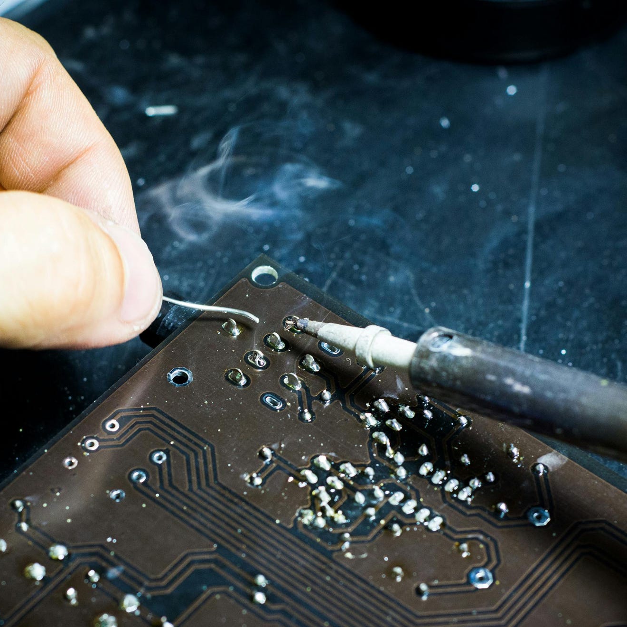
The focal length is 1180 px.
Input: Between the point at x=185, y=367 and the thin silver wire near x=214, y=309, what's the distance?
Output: about 0.011 m
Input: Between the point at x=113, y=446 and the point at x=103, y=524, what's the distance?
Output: about 0.013 m
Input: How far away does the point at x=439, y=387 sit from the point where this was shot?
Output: about 0.170 m
